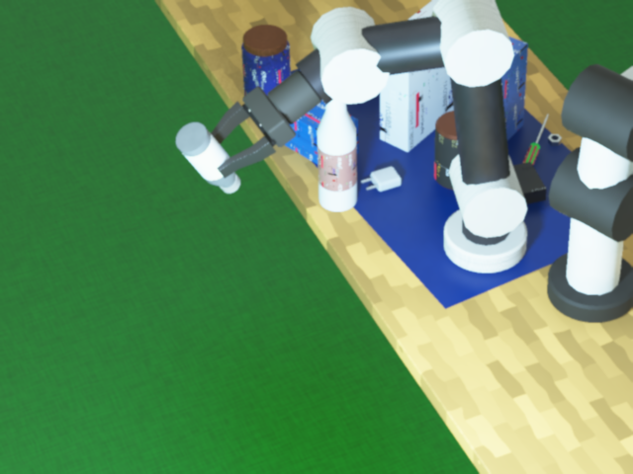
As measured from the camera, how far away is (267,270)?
388.9cm

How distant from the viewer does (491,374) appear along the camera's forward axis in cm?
279.8

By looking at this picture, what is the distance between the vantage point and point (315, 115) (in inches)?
123.51

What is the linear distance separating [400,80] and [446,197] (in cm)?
19.9

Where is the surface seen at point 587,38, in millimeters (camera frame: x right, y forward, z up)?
(615, 4441, 453)

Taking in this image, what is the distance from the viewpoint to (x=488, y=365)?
2812 millimetres

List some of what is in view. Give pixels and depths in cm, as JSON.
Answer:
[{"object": "bottle", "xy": [337, 158], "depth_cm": 299.7}]

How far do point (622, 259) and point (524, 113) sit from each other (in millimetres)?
416

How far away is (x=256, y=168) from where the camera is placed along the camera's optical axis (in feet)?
13.534

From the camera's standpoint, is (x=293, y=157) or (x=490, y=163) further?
(x=293, y=157)

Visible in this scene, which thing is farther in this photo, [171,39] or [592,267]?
[171,39]

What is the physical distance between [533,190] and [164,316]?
100.2 cm

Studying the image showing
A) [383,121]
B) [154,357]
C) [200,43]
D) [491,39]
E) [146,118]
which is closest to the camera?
[491,39]

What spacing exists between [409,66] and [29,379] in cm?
125.9

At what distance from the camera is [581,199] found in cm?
275.0

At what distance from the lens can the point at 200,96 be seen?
4.315m

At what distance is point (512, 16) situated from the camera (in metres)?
4.511

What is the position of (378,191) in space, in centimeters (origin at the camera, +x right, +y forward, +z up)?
(9.8, 310.3, 7.3)
